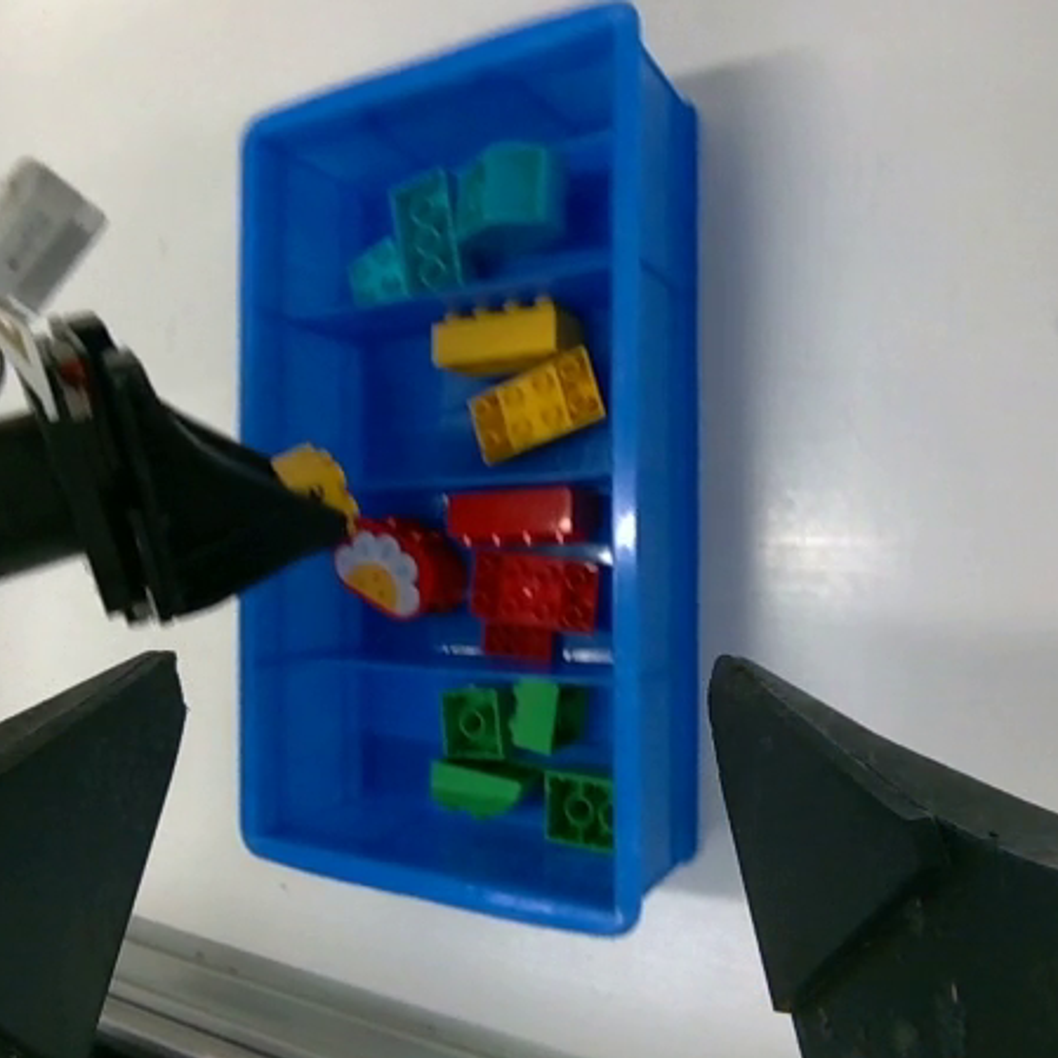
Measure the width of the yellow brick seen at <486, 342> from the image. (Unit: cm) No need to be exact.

3 centimeters

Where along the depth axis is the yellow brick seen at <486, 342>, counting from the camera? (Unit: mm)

Maybe 418 millimeters.

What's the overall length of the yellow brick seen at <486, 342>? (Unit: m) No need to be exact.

Roughly 0.07 meters at its longest.

